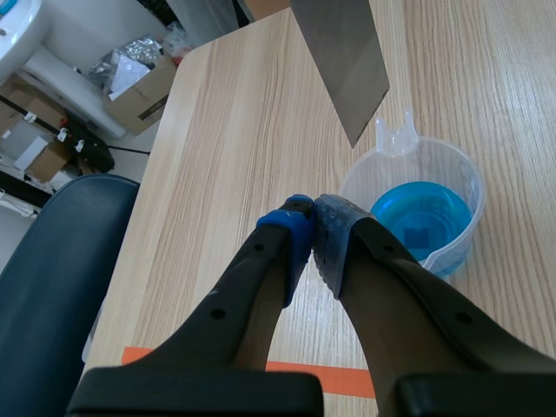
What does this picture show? It shows a robot gripper held above a table, close to a see-through container with blue contents.
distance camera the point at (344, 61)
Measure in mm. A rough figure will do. Measured from the camera, the point at (344, 61) is 146mm away.
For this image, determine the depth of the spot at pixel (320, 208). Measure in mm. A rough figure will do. The scene depth at the spot at pixel (320, 208) is 123mm.
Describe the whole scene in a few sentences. A black gripper with blue on its fingertips reaches over a light table with a wood-grain top, where a clear plastic cup has something bright blue inside it. A flat grey piece comes in from the top edge, and an orange strip runs across the table near the bottom. Beyond the table there are a dark chair, cardboard boxes and a white fixture that looks like a sink.
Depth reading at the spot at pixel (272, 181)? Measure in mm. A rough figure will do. The spot at pixel (272, 181) is at a depth of 400mm.
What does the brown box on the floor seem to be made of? Cardboard
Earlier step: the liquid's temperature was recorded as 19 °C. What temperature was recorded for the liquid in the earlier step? The recorded temperature was 19 °C.
